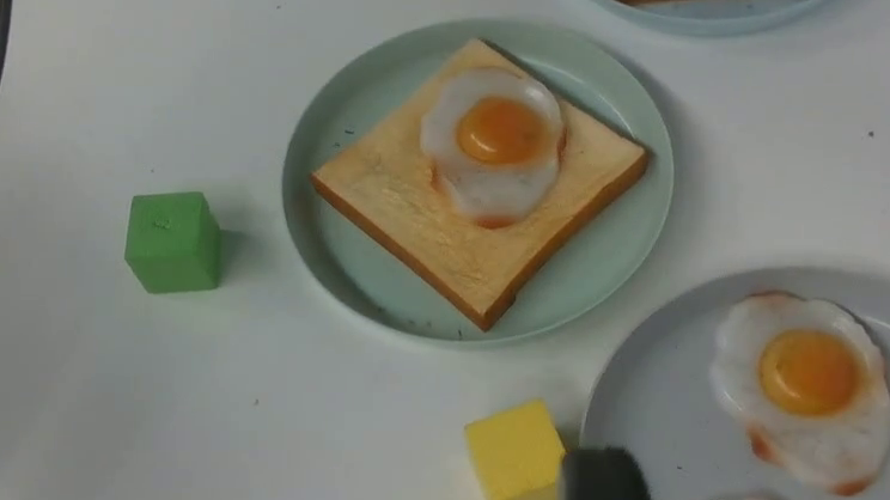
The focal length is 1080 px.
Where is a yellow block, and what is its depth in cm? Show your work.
Position in the image: (512, 438)
Opposite edges: (479, 479), (563, 447)
Size in pixels = sqrt((563 - 479)^2 + (479 - 447)^2) = 90 px
True size ≈ 3.6 cm
Distance = focal length * true size / size in pixels = 1080 * 3.6 / 90 = 43.2 cm
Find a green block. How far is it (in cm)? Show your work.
Position in the image: (172, 226)
Opposite edges: (173, 194), (173, 292)
Size in pixels = 292 - 194 = 98 px
True size ≈ 4.7 cm
Distance = focal length * true size / size in pixels = 1080 * 4.7 / 98 = 51.8 cm
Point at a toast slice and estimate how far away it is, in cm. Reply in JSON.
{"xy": [475, 262], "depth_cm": 49.5}
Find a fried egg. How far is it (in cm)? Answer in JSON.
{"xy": [799, 376], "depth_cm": 45.6}
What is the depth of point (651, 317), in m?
0.470
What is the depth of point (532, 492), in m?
0.426
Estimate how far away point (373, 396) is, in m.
0.488
